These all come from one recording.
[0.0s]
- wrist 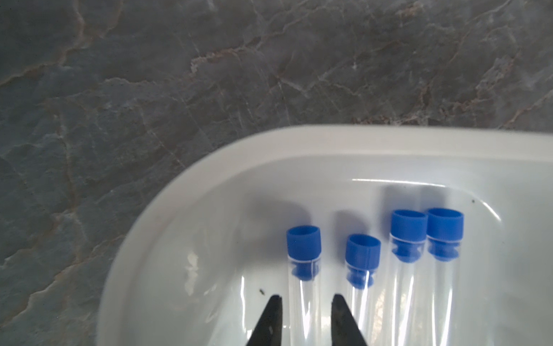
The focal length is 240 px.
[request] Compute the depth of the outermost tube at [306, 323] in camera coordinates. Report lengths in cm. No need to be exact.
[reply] Roughly 12 centimetres
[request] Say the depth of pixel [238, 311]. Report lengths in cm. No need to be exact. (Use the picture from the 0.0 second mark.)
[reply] Roughly 12 centimetres
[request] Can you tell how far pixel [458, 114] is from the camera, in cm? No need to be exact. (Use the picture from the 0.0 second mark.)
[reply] Roughly 11 centimetres
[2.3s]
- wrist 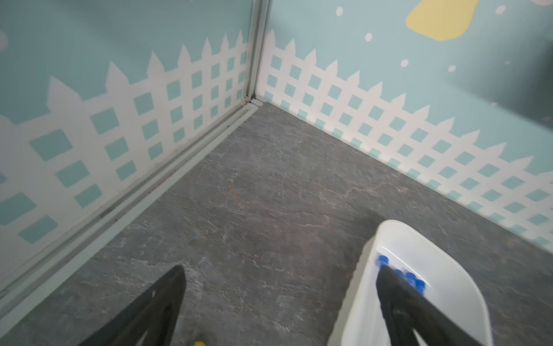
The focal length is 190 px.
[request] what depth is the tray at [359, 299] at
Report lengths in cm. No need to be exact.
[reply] Roughly 23 centimetres
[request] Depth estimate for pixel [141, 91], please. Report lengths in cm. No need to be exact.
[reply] Roughly 29 centimetres
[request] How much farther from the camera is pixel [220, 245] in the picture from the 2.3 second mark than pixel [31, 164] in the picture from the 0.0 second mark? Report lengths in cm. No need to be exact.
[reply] 16 centimetres
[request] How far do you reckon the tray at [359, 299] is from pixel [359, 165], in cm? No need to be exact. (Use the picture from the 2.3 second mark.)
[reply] Roughly 32 centimetres
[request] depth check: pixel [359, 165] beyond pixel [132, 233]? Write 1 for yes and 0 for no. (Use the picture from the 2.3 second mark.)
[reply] 1
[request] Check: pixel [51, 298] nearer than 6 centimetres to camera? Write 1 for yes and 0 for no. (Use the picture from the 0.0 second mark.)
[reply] 0
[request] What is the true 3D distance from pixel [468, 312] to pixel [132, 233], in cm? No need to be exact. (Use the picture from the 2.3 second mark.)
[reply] Roughly 48 centimetres
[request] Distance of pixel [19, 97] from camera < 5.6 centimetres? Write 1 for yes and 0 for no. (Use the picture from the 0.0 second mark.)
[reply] 0
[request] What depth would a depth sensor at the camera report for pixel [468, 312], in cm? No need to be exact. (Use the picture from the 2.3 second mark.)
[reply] Roughly 27 centimetres
